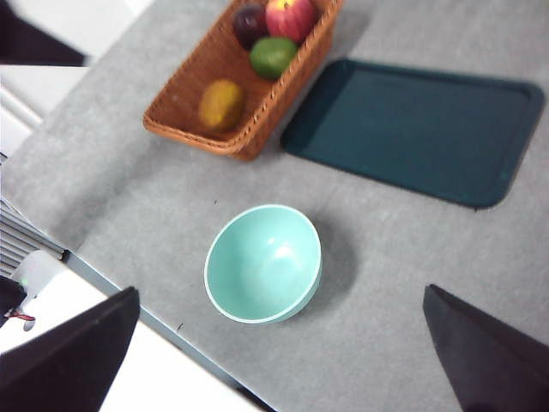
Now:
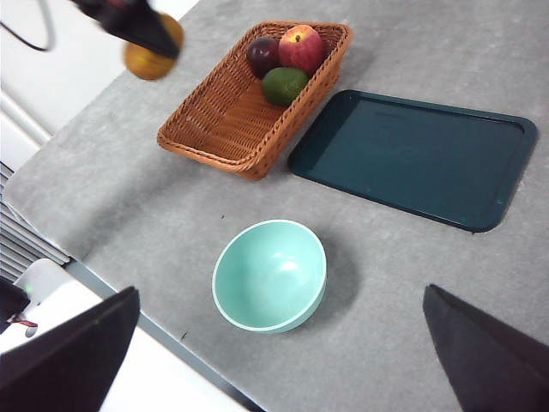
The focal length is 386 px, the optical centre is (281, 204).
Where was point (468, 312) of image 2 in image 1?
on the gripper
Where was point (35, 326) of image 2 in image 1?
[33, 320]
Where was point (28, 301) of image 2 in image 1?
[25, 295]
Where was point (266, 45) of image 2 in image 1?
[252, 14]
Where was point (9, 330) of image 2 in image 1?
[6, 324]
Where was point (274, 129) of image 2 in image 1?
[264, 106]
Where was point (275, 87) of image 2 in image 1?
[263, 60]
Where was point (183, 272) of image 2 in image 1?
[177, 261]
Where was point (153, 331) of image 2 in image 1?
[149, 321]
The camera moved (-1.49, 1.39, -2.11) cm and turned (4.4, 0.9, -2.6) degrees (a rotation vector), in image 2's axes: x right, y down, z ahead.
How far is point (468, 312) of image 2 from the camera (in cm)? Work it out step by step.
Match in image 1: it moves with the camera, so can't triangulate
Estimated depth ~ 10.0 cm
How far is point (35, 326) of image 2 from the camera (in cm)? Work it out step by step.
Match in image 1: (33, 320)
Lens distortion: small
With the camera's turn undone = (33, 320) rotated by (-4.4, -0.9, 2.6) degrees = (12, 342)
Parallax in x = 12 - 35 = -23 px
Pixels from centre = 12 - 281 = -269 px
Depth = (focal length * move right - pixels from centre * move ahead) / parallax = (386 * (-1.49) - (-269) * (-2.11)) / (-23) = (-575.14 - 567.59) / (-23) = -1142.73 / (-23) = 49.7 cm
